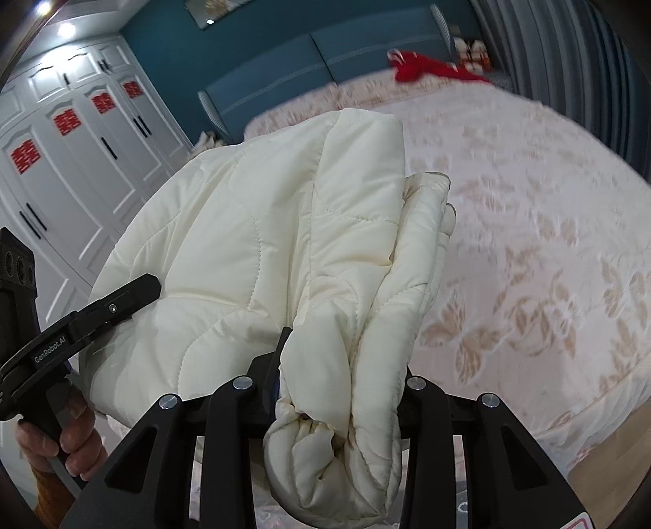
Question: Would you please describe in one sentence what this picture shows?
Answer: A black gripper holds up a puffy cream quilted garment beside a bed with a pale pink patterned cover, with white cabinets along the wall to the left.

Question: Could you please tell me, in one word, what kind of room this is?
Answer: Bedroom

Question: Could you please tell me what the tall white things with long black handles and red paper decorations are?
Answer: Wardrobe doors

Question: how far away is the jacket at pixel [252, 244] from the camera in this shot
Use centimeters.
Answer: 12.6 cm

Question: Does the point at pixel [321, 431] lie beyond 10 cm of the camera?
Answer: nope

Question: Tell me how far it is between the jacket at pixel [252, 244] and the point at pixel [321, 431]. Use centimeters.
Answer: 9.4 cm

